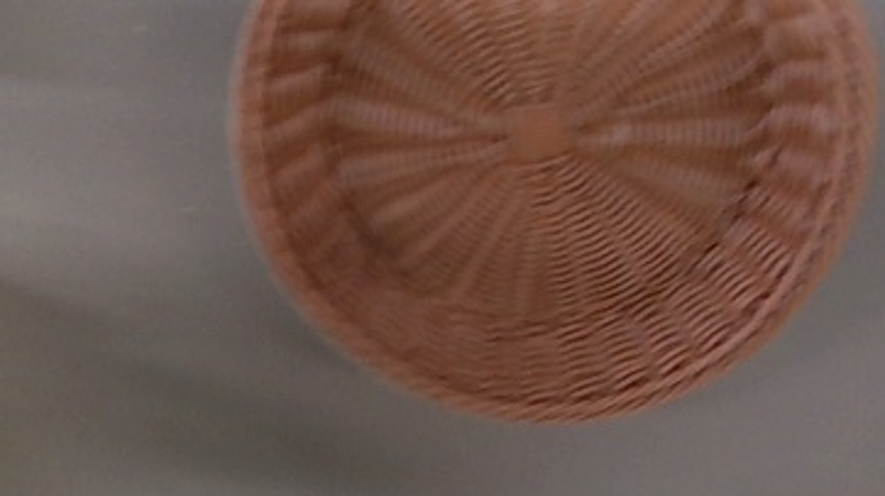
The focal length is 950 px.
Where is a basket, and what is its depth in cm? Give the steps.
Pixel: (556, 86)
Edges: (235, 111), (876, 111)
Size in the image = 876 - 235 = 641 px
Real size ≈ 28.9 cm
Distance = focal length * real size / size in the image = 950 * 28.9 / 641 = 42.8 cm
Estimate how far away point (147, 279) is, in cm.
55.3
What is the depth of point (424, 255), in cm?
51.4
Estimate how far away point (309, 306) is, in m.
0.49
